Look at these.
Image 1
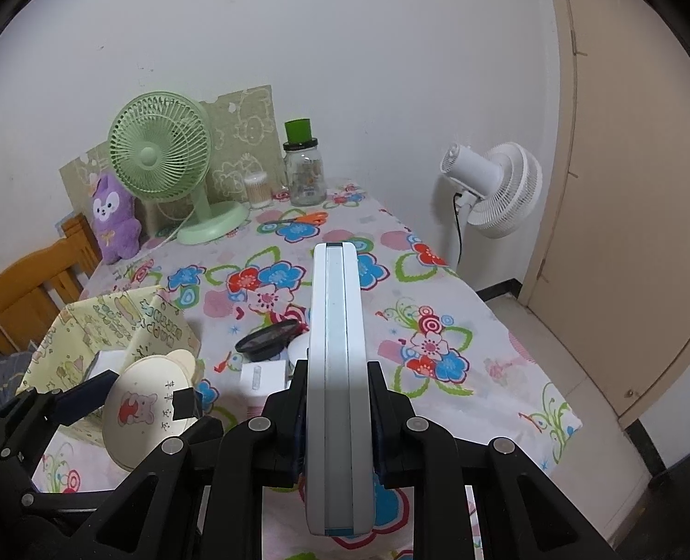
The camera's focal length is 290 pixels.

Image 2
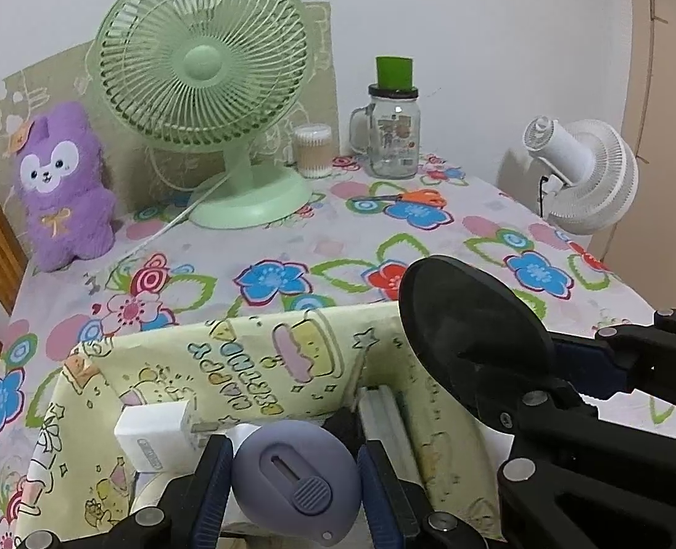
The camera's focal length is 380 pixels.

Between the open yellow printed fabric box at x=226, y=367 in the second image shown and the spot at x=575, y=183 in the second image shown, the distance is 83.6 cm.
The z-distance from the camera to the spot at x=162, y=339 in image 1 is 22.9 cm.
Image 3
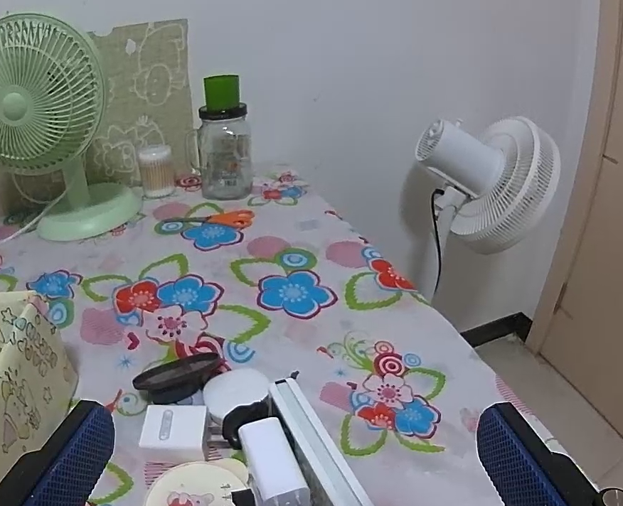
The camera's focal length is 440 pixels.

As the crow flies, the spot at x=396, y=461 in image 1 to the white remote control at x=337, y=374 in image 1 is 3.5 cm.
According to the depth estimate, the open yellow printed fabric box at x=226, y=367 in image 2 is 18.9 cm from the camera.
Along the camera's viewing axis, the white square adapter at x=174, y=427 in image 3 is 27.1 cm out.
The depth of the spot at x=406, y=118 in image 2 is 51.0 cm.
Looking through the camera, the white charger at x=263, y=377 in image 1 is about 24.3 cm away.
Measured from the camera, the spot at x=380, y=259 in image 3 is 51.3 cm away.
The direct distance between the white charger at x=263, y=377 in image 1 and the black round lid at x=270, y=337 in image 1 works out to 4.5 cm.
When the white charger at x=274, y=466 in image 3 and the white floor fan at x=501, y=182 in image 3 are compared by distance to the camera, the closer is the white charger.
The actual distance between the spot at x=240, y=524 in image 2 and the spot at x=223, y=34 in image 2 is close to 37.5 cm.
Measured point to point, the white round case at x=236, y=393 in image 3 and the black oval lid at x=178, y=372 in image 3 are 4.9 cm apart.
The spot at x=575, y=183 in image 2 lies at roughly 71.4 cm from the camera.
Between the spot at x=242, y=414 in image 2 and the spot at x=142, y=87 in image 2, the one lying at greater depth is the spot at x=142, y=87 in image 2.
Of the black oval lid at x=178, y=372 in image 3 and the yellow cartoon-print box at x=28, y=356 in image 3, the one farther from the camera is the black oval lid.
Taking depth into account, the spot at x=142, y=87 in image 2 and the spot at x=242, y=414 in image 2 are 31.1 cm apart.
